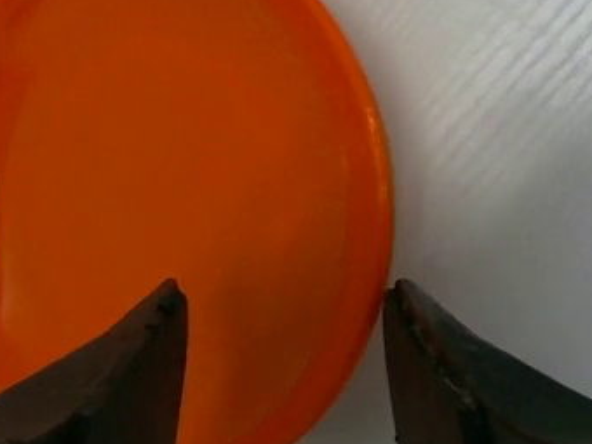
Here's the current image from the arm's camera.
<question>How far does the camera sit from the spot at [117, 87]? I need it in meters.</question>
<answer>0.189 m, roughly.</answer>
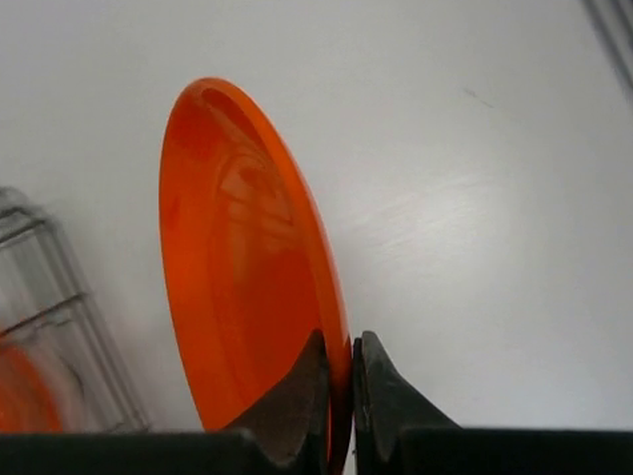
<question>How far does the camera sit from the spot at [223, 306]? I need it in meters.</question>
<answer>0.203 m, roughly.</answer>
